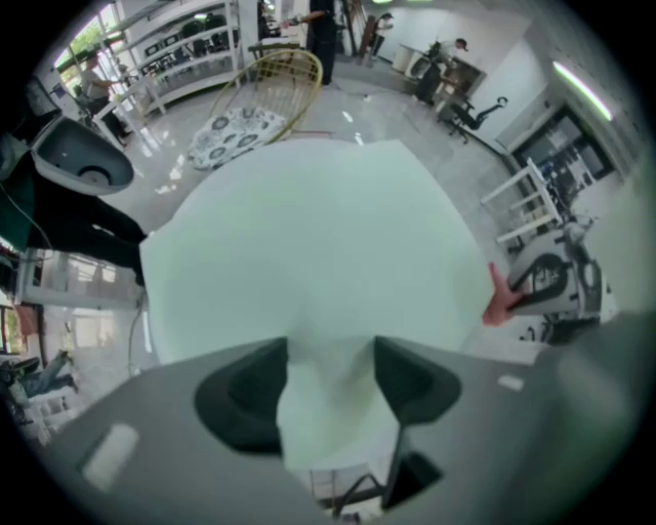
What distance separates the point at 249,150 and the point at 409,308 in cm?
55.5

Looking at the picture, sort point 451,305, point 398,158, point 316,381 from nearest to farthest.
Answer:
point 316,381
point 451,305
point 398,158

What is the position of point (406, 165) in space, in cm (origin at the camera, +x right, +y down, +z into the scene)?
(8.3, -10.7, 14.0)

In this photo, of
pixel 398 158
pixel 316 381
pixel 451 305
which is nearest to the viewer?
pixel 316 381

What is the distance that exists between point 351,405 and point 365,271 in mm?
99

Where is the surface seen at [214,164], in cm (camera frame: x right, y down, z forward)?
(-35.9, -31.6, 37.2)

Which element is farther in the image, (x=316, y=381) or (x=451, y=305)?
(x=451, y=305)

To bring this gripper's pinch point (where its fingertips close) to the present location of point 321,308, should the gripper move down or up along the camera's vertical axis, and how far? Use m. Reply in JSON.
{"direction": "up", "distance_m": 0.023}

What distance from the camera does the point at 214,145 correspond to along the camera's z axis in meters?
0.417

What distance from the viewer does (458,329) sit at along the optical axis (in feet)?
0.358

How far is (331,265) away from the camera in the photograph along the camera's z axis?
0.115 meters

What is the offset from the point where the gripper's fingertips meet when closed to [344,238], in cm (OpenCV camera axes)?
(0.4, -7.4, 1.1)

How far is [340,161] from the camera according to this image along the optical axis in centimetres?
13.9

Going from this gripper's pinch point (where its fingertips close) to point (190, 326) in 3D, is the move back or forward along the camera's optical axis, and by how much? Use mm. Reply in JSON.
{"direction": "back", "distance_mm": 21}

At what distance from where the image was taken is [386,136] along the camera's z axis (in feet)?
4.241

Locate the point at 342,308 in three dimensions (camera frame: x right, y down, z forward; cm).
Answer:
(1.0, 3.1, 10.7)

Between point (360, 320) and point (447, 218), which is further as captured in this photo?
point (447, 218)

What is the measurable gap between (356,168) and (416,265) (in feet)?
0.349

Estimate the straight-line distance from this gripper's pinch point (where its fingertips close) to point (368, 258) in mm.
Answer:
63

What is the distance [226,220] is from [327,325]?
0.412 feet

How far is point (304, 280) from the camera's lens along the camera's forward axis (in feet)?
0.360

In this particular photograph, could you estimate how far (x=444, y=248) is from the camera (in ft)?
0.412

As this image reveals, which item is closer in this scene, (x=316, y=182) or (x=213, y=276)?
(x=213, y=276)

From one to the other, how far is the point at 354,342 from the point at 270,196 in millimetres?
141

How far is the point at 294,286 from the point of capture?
0.355 ft

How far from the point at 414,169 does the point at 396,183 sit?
1.43 inches

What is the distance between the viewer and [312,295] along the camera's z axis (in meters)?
0.107
